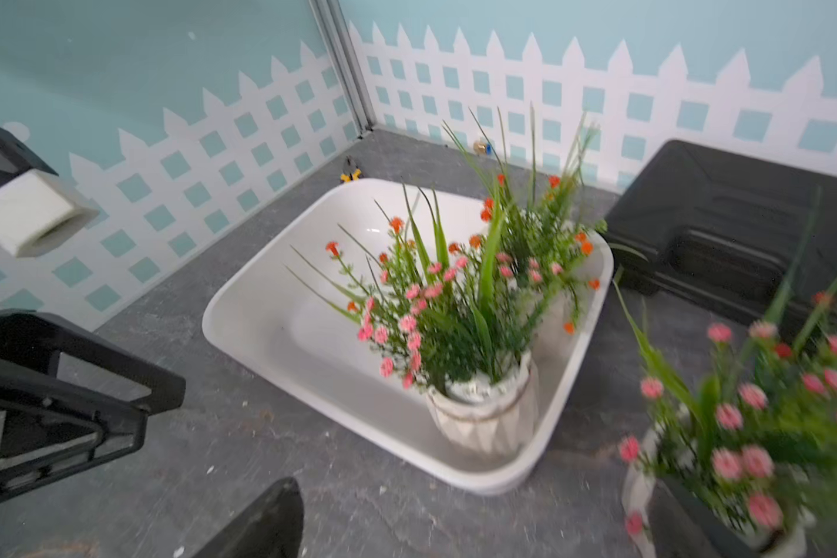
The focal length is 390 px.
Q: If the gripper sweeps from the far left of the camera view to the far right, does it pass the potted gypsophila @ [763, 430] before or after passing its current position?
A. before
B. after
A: B
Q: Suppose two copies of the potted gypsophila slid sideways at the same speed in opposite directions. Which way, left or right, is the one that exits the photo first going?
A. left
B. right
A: B
